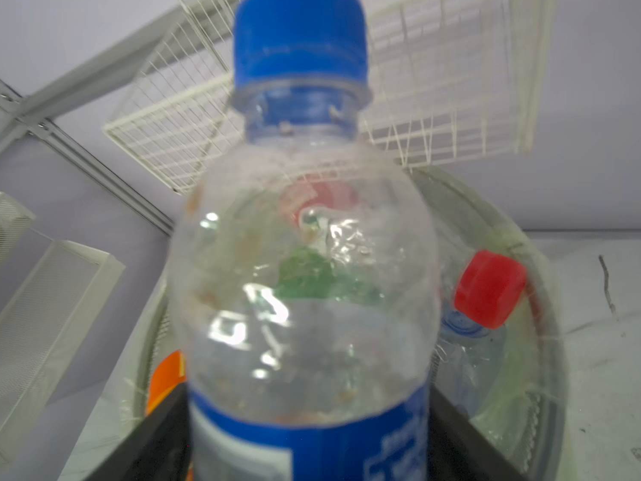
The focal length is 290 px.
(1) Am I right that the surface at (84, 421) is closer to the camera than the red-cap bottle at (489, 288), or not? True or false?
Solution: False
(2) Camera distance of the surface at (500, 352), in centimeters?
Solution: Somewhere near 15.5 centimeters.
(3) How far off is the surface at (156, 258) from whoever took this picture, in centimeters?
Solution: Roughly 73.7 centimeters.
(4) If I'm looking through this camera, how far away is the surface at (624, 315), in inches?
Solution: Around 14.0 inches.
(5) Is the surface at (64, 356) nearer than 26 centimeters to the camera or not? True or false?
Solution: False
